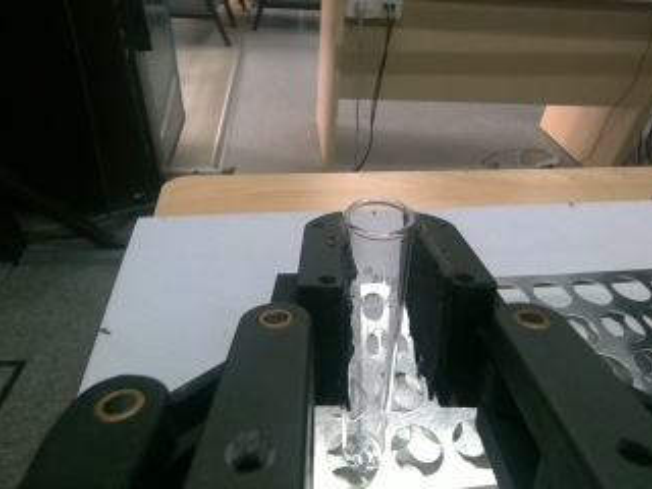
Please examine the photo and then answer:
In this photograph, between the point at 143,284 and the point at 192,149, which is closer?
the point at 143,284

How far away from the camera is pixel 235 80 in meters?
2.562

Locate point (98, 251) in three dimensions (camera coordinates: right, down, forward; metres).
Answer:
(-0.699, 0.022, 1.362)

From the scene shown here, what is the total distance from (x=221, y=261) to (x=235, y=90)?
2.297 m

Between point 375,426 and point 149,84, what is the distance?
4.894ft

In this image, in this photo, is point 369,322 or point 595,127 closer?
point 369,322

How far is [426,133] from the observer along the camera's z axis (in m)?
2.049

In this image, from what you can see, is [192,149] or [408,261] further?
[192,149]

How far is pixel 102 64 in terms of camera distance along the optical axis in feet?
3.870

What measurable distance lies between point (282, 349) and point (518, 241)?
35.6 cm

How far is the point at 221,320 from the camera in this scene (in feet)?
0.965

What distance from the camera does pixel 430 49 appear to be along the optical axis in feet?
4.478

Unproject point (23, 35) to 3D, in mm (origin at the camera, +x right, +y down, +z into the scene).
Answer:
(-745, -515, 1087)

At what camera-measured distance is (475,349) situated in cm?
8.2

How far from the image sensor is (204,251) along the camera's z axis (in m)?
0.348

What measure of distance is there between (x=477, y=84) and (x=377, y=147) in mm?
551

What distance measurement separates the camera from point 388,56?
1375mm

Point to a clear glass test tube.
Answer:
(377,306)
